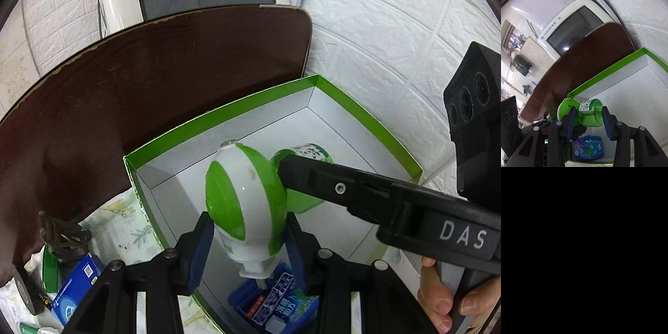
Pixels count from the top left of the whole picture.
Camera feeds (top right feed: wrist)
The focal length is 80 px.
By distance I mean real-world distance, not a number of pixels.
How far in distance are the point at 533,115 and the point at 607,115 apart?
52.5cm

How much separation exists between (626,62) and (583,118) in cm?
16.6

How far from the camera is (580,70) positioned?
210mm

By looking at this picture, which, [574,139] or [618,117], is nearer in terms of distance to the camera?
[574,139]

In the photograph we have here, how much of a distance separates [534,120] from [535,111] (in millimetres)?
192

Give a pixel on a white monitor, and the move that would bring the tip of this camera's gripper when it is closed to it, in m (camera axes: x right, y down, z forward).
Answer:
[569,31], offset (-0.053, -0.188, 0.058)

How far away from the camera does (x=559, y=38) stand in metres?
0.20

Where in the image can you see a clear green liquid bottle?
(591, 112)

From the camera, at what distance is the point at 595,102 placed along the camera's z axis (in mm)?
110

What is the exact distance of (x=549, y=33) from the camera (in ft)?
0.62

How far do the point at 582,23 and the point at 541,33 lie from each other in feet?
0.43

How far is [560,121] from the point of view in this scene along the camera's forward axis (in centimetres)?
7.9

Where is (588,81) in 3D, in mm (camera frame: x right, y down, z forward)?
(10, -5, 221)

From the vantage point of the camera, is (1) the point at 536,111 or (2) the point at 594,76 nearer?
(2) the point at 594,76

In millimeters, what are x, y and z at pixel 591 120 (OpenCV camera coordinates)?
(10, 51, 100)

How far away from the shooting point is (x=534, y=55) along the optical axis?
0.66 m

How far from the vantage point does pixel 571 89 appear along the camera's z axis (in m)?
0.25

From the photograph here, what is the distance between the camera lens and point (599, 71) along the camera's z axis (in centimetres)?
21.2

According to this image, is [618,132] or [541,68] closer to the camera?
[618,132]
